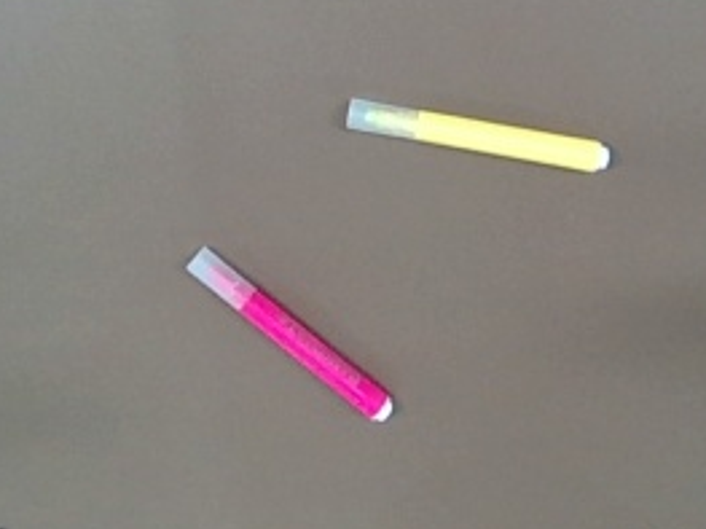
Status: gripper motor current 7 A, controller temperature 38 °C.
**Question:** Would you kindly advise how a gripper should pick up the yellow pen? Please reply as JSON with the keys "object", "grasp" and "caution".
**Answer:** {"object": "yellow pen", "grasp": "close the jaws across the middle of the barrel", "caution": "grip gently and avoid pulling on the clear cap"}

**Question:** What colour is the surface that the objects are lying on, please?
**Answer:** Greyish brown.

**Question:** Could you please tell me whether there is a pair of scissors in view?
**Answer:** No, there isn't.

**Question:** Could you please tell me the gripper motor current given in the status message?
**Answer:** The gripper motor current is 7 A.

**Question:** Is the magenta pen located at x=291, y=337 less than 73 centimetres out from the lens? Format: JSON
**Answer:** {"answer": true}

